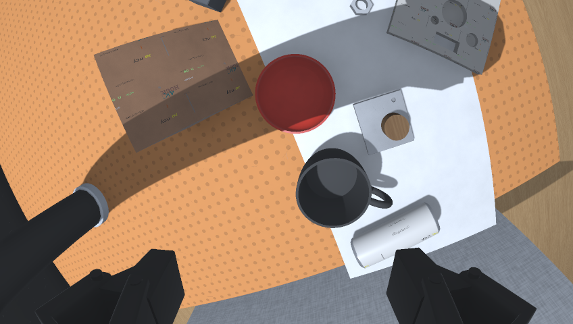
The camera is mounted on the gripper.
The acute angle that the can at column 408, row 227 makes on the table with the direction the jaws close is 30°.
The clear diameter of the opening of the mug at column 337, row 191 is 8.7 cm.
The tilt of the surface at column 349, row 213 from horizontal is 88°.
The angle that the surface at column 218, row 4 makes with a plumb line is 0°.
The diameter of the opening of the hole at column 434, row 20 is 1.3 cm.
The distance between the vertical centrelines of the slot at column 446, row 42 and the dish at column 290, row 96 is 22.7 cm.
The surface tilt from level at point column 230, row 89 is 53°.
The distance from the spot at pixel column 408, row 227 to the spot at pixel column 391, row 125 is 14.8 cm.
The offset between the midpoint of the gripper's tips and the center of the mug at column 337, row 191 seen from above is 7.9 cm.
